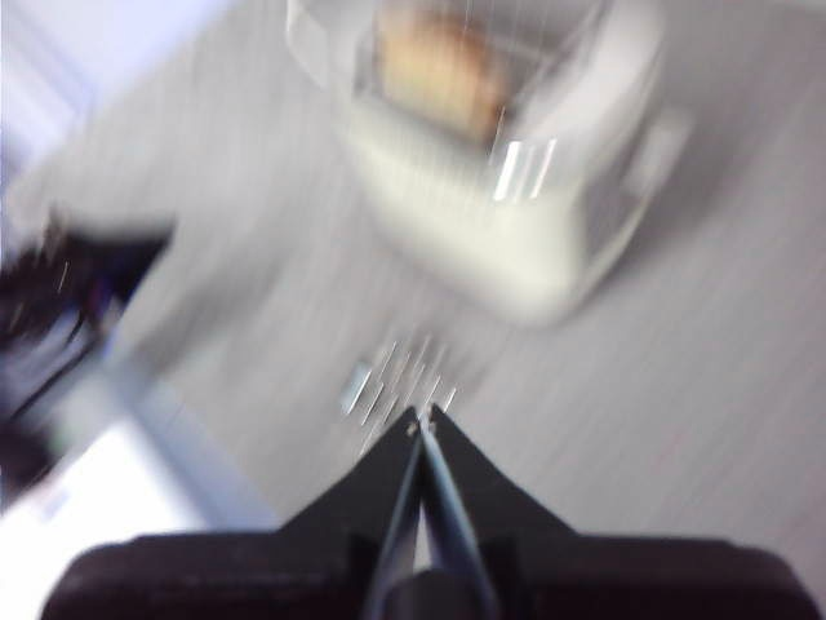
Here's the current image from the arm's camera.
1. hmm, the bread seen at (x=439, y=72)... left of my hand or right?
right
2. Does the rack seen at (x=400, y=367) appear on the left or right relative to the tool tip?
left
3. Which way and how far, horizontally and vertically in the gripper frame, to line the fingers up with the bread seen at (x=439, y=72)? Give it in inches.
right: 0.5 in / up: 3.1 in
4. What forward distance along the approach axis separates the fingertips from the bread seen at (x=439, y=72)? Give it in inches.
14.5 in
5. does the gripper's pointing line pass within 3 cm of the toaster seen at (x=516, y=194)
no
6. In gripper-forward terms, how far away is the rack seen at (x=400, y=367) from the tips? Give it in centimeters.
37.6 cm
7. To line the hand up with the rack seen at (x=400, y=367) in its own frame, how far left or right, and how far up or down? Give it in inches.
left: 0.8 in / down: 6.8 in
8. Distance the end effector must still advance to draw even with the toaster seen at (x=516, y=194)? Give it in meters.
0.294 m
